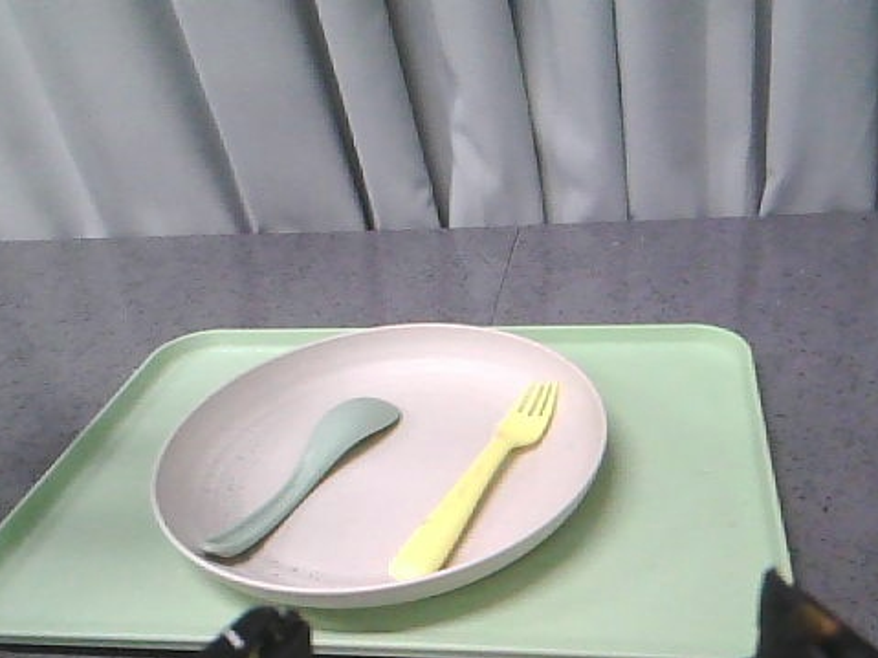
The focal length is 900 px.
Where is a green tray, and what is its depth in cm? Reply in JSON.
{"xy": [646, 581], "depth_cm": 39.6}
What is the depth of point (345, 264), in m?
0.72
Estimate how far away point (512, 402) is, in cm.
51.1
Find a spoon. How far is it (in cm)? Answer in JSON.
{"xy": [356, 420], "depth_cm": 49.3}
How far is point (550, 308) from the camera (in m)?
0.63
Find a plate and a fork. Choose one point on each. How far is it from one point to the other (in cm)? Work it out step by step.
Plate: pixel (453, 376), depth: about 53.6 cm
Fork: pixel (523, 426), depth: about 49.0 cm
Difference in the image plane: about 5.0 cm
Depth difference = 53.6 - 49.0 = 4.6 cm
Straight-line distance = sqrt(difference in the image plane^2 + depth difference^2) = sqrt(5.0^2 + 4.6^2) = 6.8 cm
